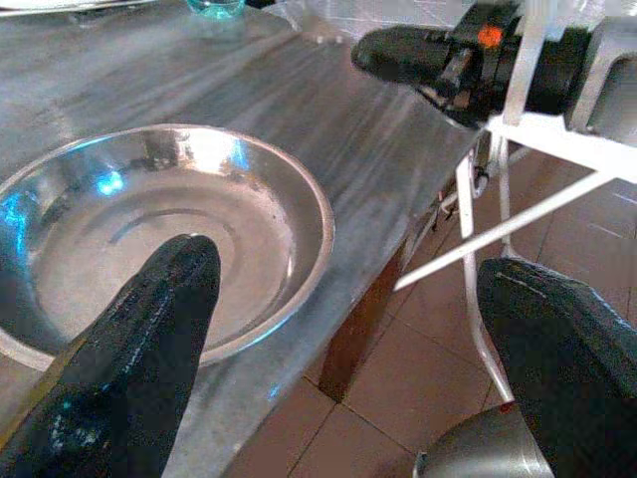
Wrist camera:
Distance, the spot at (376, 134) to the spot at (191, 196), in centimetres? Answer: About 16.2 centimeters, straight-line.
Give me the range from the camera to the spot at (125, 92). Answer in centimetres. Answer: Looks like 33.0 centimeters.
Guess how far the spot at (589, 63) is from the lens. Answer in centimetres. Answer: Roughly 19.5 centimeters.
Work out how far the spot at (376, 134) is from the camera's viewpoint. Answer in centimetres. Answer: Around 33.1 centimeters.
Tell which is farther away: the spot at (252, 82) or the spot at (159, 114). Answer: The spot at (252, 82) is farther.
